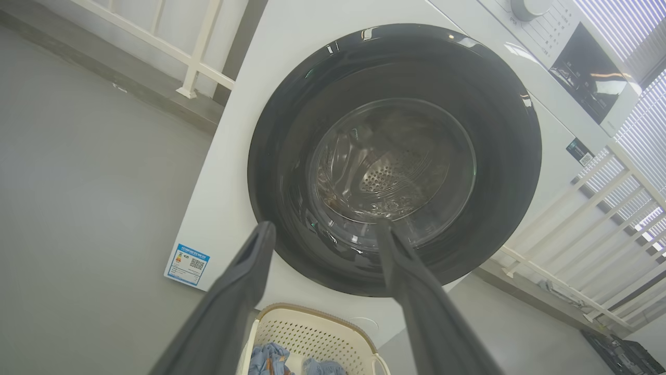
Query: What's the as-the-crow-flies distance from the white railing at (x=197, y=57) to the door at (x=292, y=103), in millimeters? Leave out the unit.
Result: 919
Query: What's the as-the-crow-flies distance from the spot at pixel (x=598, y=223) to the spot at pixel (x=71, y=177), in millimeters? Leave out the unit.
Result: 2311
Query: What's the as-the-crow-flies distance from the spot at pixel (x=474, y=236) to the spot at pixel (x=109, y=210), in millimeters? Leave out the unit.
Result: 821
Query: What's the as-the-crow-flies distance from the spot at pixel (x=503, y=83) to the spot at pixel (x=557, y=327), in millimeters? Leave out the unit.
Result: 1905
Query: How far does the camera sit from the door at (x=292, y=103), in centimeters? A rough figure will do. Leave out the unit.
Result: 35
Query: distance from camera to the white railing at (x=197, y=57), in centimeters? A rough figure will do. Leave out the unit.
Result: 102
